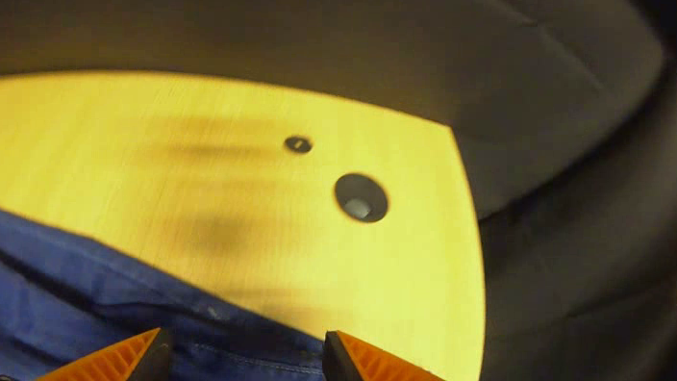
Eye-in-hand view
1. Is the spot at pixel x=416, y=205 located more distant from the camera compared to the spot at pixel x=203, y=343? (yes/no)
yes
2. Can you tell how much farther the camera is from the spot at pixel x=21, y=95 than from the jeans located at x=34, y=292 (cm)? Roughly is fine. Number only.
8
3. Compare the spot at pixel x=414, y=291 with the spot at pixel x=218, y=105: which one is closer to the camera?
spot at pixel x=414, y=291
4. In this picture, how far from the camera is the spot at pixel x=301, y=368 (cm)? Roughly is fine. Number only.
17
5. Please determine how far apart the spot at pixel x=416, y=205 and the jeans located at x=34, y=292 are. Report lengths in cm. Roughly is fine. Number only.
34
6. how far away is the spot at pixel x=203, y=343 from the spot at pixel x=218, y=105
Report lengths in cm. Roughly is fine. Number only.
24
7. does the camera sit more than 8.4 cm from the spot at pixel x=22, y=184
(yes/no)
yes
